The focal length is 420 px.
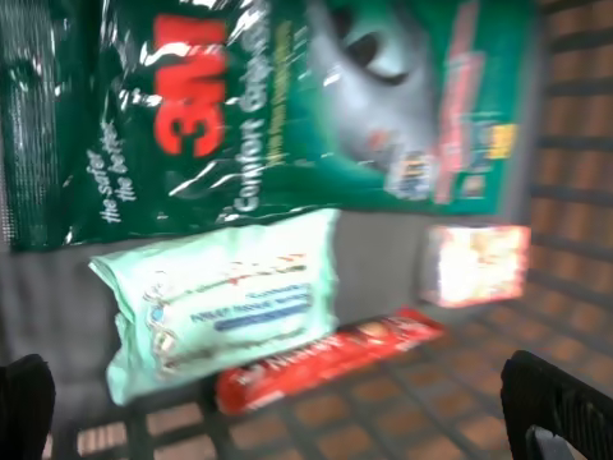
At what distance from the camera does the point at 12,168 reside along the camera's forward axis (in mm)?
163

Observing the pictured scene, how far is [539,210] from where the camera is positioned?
12.31 inches

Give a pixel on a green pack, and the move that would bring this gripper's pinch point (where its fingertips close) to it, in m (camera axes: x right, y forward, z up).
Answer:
(248,115), offset (-0.023, 0.106, 0.090)

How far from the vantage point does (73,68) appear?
0.164m

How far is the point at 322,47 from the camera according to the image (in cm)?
20.6

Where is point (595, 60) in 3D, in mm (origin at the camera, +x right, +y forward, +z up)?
(184, 270, 108)

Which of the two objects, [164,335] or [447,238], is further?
[447,238]

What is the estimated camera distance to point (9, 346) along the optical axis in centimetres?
17.6

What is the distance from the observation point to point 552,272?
0.312 m

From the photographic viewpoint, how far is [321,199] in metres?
0.234

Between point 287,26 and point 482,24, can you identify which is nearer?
point 287,26

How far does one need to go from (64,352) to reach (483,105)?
277mm

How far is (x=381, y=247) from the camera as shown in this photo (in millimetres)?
272

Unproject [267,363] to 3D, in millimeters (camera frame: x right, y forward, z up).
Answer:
(-22, 228, -74)

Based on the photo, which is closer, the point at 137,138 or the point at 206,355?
the point at 137,138

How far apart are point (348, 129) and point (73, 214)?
14.3 cm

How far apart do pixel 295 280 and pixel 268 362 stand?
0.156 feet

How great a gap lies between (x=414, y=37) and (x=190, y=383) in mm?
224
